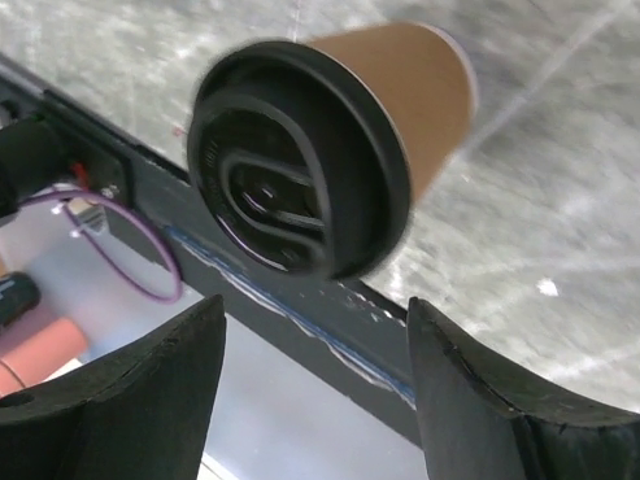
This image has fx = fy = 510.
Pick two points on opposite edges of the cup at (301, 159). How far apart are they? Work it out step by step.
Real span ≈ 11.0 cm
Opposite edges: (191, 175), (463, 137)
Span in the image = √((463 - 191)² + (175 - 137)²) = 275 px
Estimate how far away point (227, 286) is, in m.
0.433
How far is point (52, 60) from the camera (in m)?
0.418
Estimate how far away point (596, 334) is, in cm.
25.3
